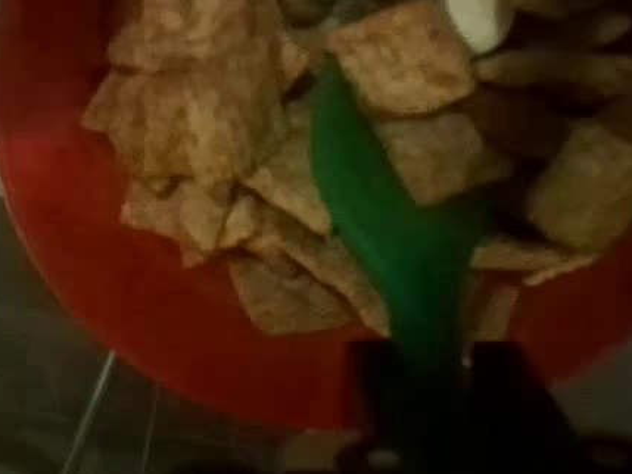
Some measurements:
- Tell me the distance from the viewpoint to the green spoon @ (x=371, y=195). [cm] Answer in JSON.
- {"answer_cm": 16}
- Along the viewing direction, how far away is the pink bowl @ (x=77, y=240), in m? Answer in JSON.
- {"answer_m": 0.19}
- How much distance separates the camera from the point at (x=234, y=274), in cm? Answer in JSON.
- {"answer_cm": 21}
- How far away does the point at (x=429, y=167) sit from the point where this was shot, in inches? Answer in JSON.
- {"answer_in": 7}
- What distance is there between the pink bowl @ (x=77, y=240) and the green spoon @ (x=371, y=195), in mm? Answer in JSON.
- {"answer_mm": 56}
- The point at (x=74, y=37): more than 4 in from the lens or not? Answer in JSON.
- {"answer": true}
